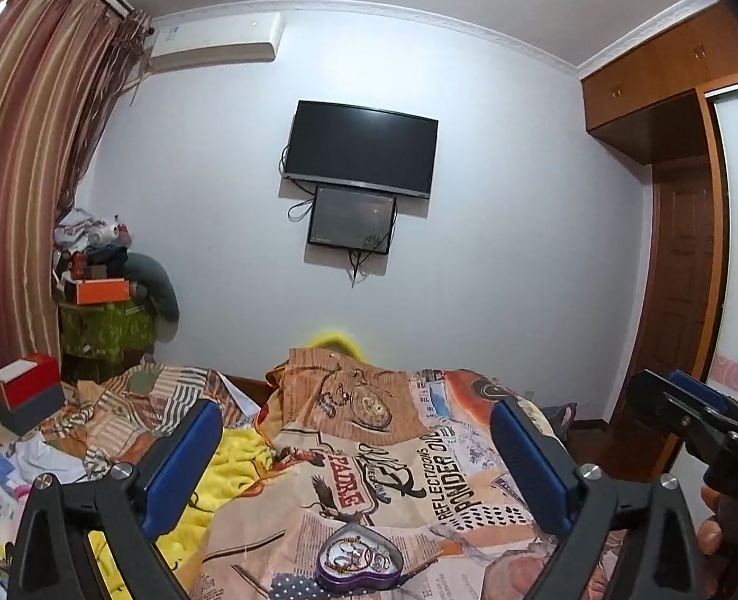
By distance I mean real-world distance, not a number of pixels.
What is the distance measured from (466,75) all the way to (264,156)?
4.104 feet

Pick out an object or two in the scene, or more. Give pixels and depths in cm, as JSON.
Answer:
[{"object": "yellow blanket", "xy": [229, 467], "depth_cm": 49.2}, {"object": "purple heart-shaped tin", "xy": [358, 560], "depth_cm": 29.0}, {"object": "patterned bedspread", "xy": [409, 478], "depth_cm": 48.8}]

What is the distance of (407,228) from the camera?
1.62 m

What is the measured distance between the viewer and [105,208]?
1.46 meters

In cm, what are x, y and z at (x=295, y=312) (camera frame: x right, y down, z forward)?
(-37.8, 6.6, 164.4)

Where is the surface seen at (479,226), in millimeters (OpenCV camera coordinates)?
(594, -397, 1646)

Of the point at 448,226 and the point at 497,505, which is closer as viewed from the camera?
the point at 497,505

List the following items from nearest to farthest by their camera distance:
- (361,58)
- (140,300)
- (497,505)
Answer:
(497,505) < (140,300) < (361,58)

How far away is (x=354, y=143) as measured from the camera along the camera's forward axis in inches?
58.05

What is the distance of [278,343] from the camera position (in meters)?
1.66

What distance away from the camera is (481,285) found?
5.548ft

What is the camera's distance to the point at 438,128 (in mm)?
1556

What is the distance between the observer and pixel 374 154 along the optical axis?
148.9 cm

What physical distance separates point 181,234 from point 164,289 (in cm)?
32.7

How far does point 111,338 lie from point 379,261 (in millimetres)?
1375

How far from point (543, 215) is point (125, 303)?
2.28 meters

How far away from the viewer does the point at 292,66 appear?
4.746ft

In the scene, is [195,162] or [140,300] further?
[195,162]
